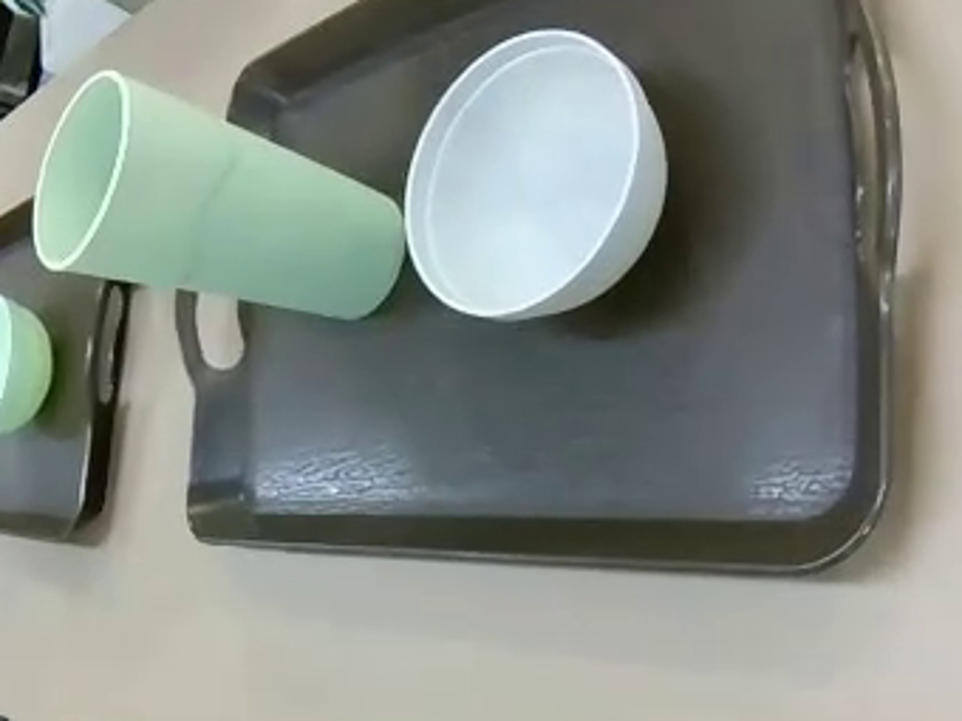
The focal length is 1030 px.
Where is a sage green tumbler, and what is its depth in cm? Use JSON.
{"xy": [159, 193], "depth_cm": 38.6}
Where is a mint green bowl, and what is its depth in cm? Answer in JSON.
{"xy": [9, 363], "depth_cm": 72.1}
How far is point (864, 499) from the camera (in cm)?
29.7
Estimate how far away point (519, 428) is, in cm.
42.7
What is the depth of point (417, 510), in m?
0.469
